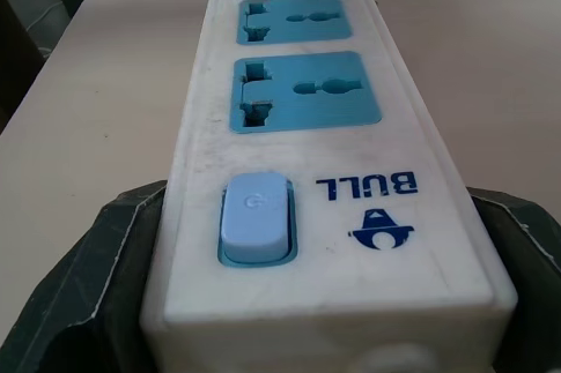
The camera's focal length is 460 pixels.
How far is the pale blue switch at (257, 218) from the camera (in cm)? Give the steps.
Real size ≈ 1.0 cm
Edges: (222, 218), (287, 218)
Size in pixels = 287 − 222 = 65 px
Depth = focal length × real size ÷ size in pixels = 460 × 1.0 ÷ 65 = 7.1 cm
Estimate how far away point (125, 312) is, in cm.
6.2
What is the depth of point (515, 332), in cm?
6.7
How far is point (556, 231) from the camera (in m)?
0.068
